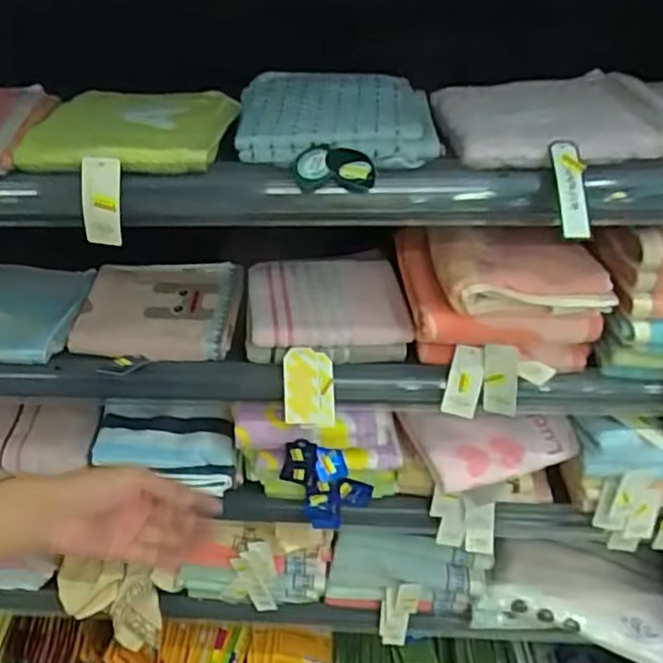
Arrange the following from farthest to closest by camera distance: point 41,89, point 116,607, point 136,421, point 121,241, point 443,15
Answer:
point 116,607 > point 136,421 > point 443,15 > point 41,89 > point 121,241

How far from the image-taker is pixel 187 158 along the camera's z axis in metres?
0.547

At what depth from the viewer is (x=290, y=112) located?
62.1cm

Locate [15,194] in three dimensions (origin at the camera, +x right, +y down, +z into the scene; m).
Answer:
(-0.291, -0.126, 0.560)

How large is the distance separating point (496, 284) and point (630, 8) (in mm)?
307

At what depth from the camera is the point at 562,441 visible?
83.2cm

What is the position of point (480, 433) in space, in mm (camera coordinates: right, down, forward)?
(184, 129, 836)

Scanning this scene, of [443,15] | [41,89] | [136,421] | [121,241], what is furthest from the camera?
[136,421]

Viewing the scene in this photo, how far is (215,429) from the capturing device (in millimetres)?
867

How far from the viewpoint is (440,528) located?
2.998 feet

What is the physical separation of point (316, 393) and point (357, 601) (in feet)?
1.735

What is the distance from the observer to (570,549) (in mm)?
1104

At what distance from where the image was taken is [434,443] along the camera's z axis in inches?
32.27

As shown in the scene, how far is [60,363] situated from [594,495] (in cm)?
67.9

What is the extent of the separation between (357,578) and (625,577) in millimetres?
428

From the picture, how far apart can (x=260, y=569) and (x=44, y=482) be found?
0.654m

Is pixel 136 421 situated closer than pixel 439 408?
No

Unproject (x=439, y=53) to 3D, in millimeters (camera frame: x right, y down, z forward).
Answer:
(134, -353, 844)

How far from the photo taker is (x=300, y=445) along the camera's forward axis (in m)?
0.773

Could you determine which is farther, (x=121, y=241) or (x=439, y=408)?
(x=439, y=408)

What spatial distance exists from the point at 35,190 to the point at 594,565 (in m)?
1.011

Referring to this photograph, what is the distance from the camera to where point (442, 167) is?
0.577 meters

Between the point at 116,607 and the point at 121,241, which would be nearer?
the point at 121,241
